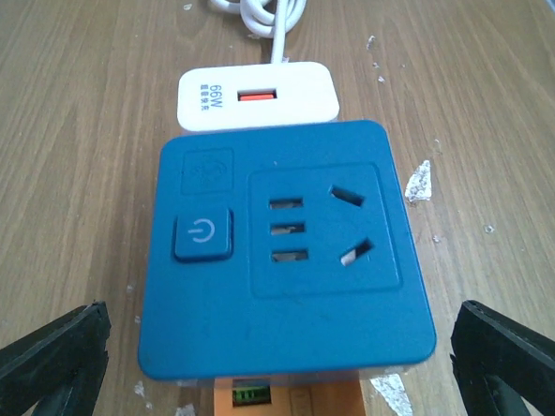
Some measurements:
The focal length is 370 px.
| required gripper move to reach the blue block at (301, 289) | Right: 0.4 centimetres, up: 2.2 centimetres and back: 1.1 centimetres. |
